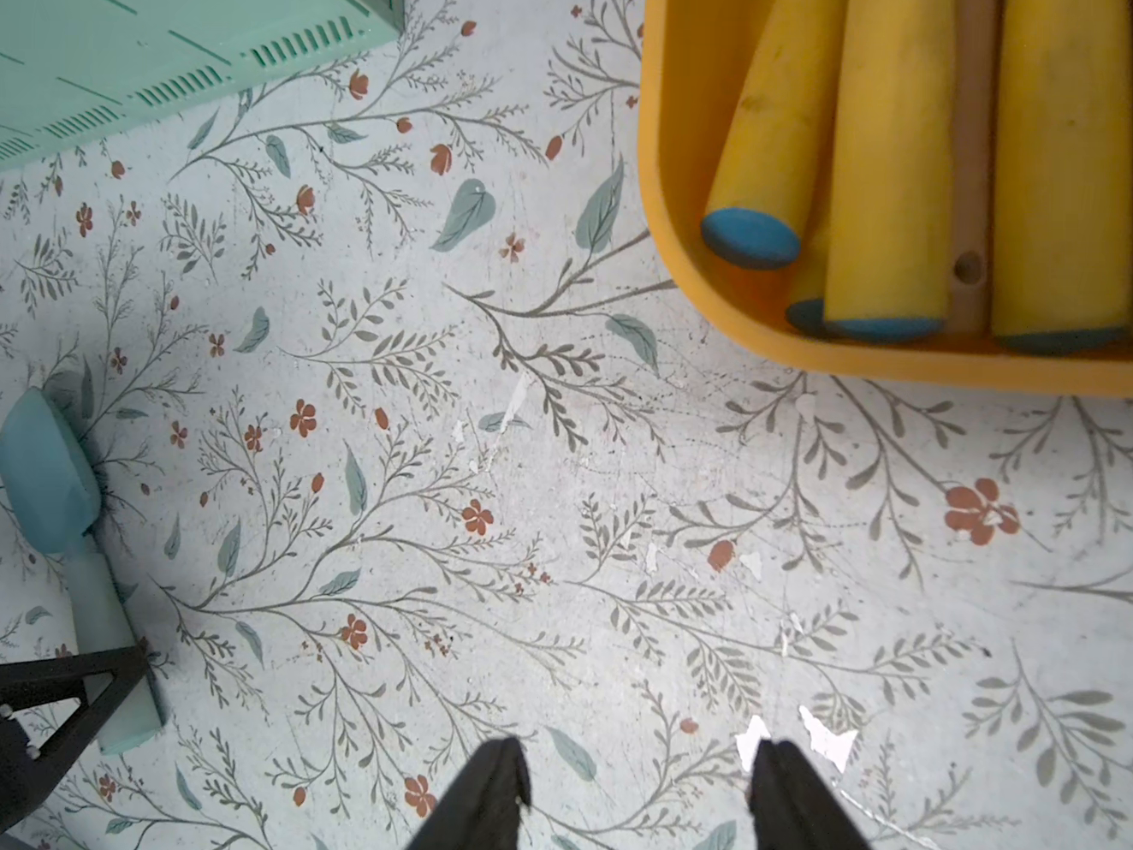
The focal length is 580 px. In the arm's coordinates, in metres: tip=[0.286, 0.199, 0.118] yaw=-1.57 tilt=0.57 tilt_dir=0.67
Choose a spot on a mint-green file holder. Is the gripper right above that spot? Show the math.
Mint-green file holder: at (48, 44)
Where the gripper would land: (765, 595)
Error right in the picture ≈ -0.286 m
Error up in the picture ≈ 0.199 m
Picture right, in the arm's axes = (cos(yaw), sin(yaw)) = (cos(-1.57), sin(-1.57)) = (0.001, -1.000)
Picture up, in the arm's axes = (-sin(yaw), cos(yaw)) = (1.000, 0.001)
Move = error right × picture right + error up × picture up = -0.286 × (0.001, -1.000) + 0.199 × (1.000, 0.001) = (0.199, 0.286) m
Goal = tip + move = (0.286, 0.199) + (0.199, 0.286) = (0.485, 0.485) m
Length of the move = √(0.199² + 0.286²) = 0.348 m
Lined up (within 0.02 m)? 0.348 ≥ 0.02, so no
